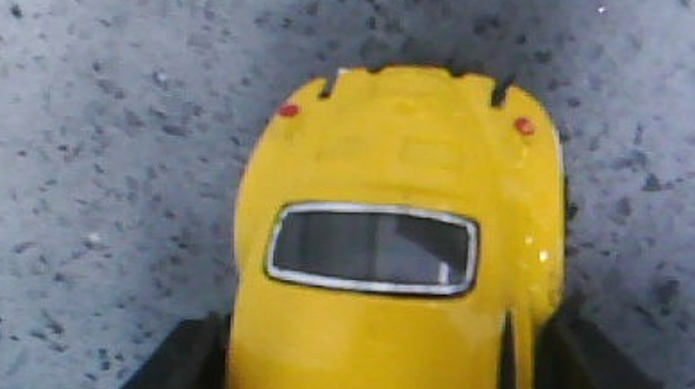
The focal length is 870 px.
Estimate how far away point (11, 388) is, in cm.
16.8
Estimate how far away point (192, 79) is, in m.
0.145
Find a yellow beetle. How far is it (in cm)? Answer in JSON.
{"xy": [399, 223], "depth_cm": 10.6}
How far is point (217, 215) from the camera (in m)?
0.149
